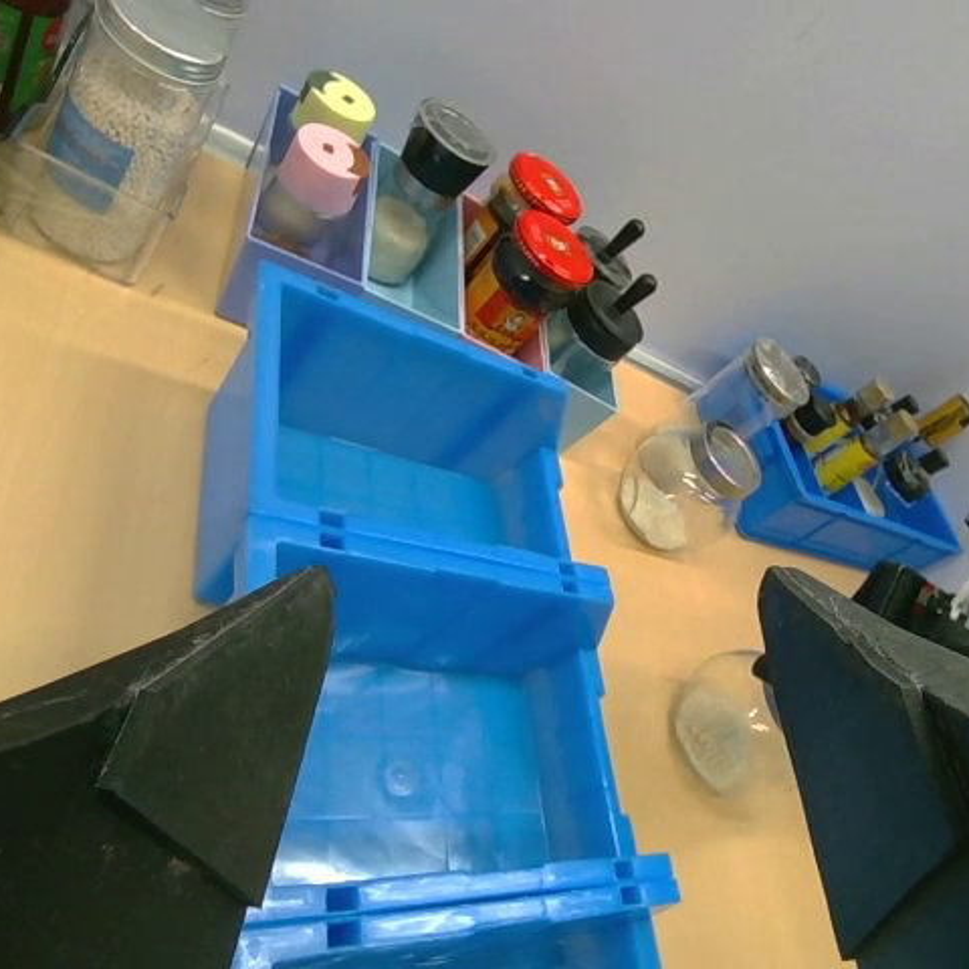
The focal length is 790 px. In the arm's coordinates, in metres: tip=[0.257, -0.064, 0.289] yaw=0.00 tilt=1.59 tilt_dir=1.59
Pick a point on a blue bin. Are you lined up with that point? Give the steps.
Blue bin: at (358, 422)
Going straight down, the gripper lands at: (126, 894)
Gap right in the picture ≈ 0.036 m
Gap up in the picture ≈ 0.276 m
Picture right, in the arm's axes = (cos(yaw), sin(yaw)) = (cos(0.00), sin(0.00)) = (1.000, 0.000)
Picture up, in the arm's axes = (-sin(yaw), cos(yaw)) = (0.000, 1.000)
Move = gap right × picture right + gap up × picture up = 0.036 × (1.000, 0.000) + 0.276 × (0.000, 1.000) = (0.036, 0.276) m
Goal = tip + move = (0.257, -0.064) + (0.036, 0.276) = (0.293, 0.212) m
Distance to move = √(0.036² + 0.276²) = 0.278 m
Lined up (within 0.02 m)? 0.278 ≥ 0.02, so no
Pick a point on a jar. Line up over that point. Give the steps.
Jar: at (537, 263)
Going straight down, the gripper lands at: (126, 894)
Gap right in the picture ≈ 0.093 m
Gap up in the picture ≈ 0.378 m
Picture right, in the arm's axes = (cos(yaw), sin(yaw)) = (cos(0.00), sin(0.00)) = (1.000, 0.000)
Picture up, in the arm's axes = (-sin(yaw), cos(yaw)) = (0.000, 1.000)
Move = gap right × picture right + gap up × picture up = 0.093 × (1.000, 0.000) + 0.378 × (0.000, 1.000) = (0.093, 0.378) m
Goal = tip + move = (0.257, -0.064) + (0.093, 0.378) = (0.350, 0.314) m
Distance to move = √(0.093² + 0.378²) = 0.389 m
Lined up already (within 0.02 m)? 0.389 ≥ 0.02, so no
